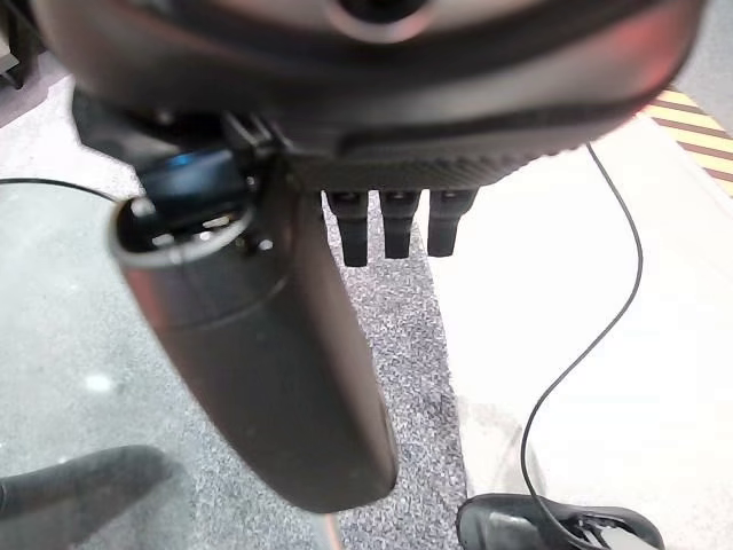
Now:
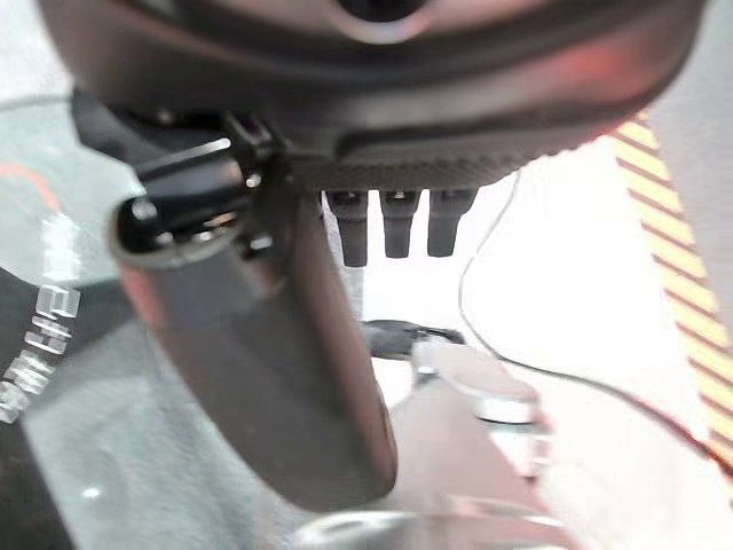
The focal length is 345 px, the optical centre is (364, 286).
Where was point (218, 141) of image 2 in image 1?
moved
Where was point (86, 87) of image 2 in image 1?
on the gripper
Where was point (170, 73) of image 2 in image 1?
on the gripper
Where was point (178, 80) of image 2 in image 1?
on the gripper
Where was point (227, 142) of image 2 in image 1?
moved
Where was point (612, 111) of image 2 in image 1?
on the gripper
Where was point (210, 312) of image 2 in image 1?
on the gripper
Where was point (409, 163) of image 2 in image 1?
on the gripper
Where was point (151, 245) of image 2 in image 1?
on the gripper
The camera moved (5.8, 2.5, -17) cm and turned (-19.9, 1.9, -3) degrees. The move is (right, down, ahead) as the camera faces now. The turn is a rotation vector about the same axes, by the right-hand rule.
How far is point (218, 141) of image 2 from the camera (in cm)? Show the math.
In image 1: it moved, so can't triangulate
Depth: about 4.8 cm
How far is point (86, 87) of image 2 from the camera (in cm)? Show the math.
In image 1: it moves with the camera, so can't triangulate
Depth: about 4.2 cm
